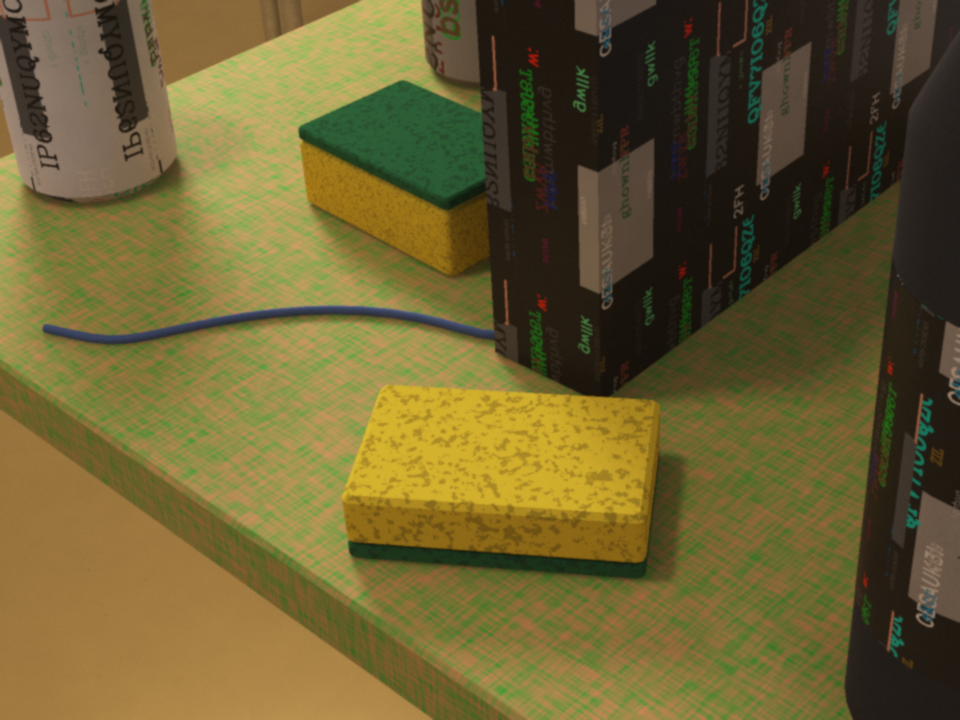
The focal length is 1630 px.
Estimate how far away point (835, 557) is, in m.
0.529
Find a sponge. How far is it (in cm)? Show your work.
Position in the image: (506, 481)
Edge pixels: (353, 467), (655, 490)
Apparent span = √((655 − 353)² + (490 − 467)²) = 303 px
Real span ≈ 9.9 cm
Distance = focal length × real span / apparent span = 1630 × 9.9 / 303 = 53.3 cm
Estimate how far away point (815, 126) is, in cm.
64.7
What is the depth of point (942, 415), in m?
0.386
